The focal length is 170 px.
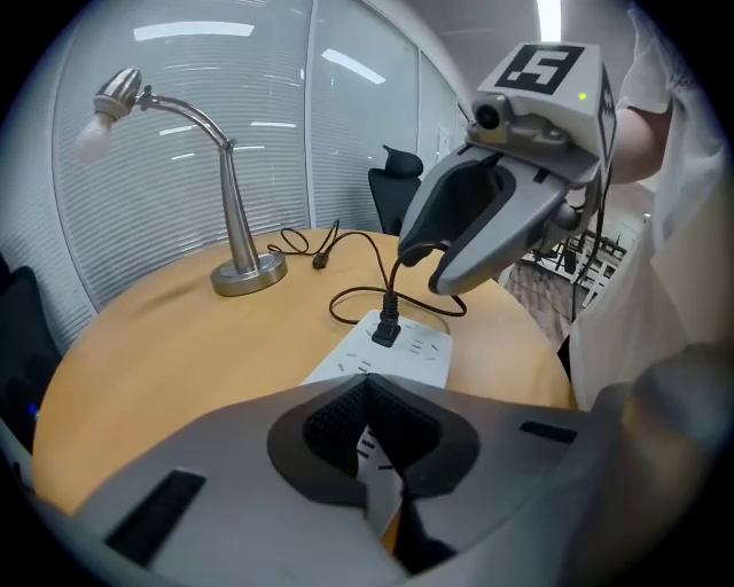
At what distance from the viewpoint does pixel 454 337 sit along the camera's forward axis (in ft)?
0.59

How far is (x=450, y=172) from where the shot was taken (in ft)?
0.34

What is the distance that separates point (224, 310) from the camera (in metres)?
0.21

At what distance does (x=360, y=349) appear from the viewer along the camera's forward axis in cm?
13.1

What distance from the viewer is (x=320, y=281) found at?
0.29 m

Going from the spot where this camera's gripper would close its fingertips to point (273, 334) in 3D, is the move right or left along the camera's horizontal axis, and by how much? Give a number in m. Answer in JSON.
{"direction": "left", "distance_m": 0.111}

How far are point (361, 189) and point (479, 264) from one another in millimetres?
1149

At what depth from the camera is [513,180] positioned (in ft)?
0.23

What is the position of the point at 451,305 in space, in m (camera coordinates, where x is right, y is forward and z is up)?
(0.123, 0.234, -0.021)

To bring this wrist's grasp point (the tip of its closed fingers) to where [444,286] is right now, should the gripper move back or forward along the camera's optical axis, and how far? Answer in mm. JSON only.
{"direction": "back", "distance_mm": 21}

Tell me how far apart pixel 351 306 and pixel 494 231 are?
0.596 feet

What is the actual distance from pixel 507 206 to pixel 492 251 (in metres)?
0.03

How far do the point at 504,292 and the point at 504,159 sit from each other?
0.885 ft

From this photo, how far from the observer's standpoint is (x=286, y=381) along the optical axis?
130 mm

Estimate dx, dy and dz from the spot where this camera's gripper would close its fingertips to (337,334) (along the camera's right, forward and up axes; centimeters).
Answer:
(-3.8, 7.2, 0.7)

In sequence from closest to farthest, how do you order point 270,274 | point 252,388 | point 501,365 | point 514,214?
point 514,214
point 252,388
point 501,365
point 270,274

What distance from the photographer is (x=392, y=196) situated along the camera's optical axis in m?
0.92

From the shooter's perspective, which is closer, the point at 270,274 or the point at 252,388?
the point at 252,388

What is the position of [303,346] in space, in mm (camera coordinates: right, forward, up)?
(-63, 165, -57)

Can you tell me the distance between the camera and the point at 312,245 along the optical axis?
0.49m

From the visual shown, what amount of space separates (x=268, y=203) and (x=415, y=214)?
79.9cm

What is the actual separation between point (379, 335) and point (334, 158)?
101.4cm

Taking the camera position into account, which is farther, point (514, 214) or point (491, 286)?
point (491, 286)

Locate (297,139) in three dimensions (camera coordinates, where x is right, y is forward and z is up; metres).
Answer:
(-0.315, 0.616, 0.703)

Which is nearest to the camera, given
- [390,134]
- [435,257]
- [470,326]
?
[470,326]

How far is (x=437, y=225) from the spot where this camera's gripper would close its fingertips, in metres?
0.11

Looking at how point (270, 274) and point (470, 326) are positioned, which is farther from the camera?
point (270, 274)
